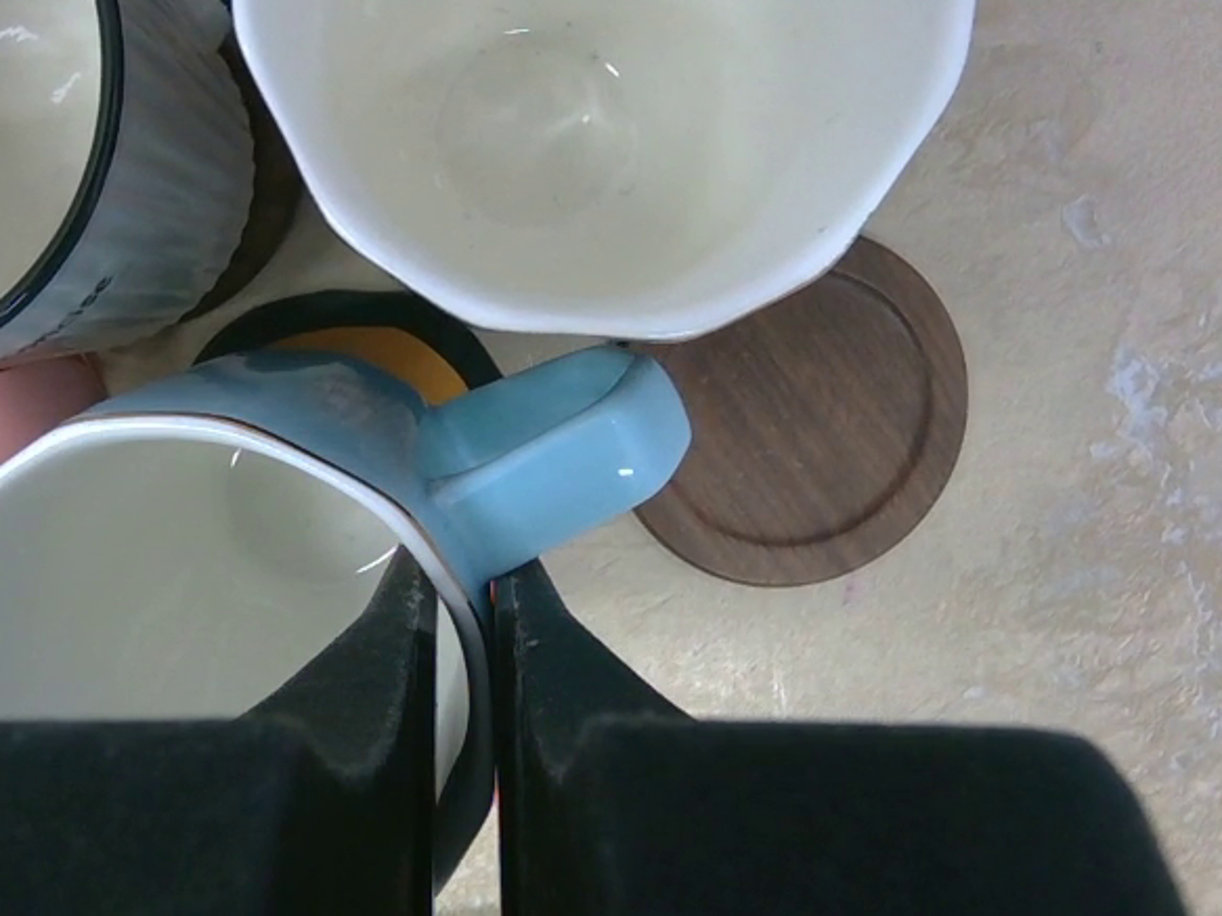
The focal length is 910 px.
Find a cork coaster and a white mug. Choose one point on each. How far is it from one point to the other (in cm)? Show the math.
Cork coaster: pixel (822, 384), depth: about 22.3 cm
White mug: pixel (606, 126), depth: about 21.0 cm
Difference across the image: about 8.0 cm
Depth difference = 22.3 - 21.0 = 1.3 cm
Distance = sqrt(difference across the image^2 + depth difference^2) = sqrt(8.0^2 + 1.3^2) = 8.1 cm
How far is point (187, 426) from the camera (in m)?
0.106
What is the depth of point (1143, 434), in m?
0.232
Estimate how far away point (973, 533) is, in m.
0.236
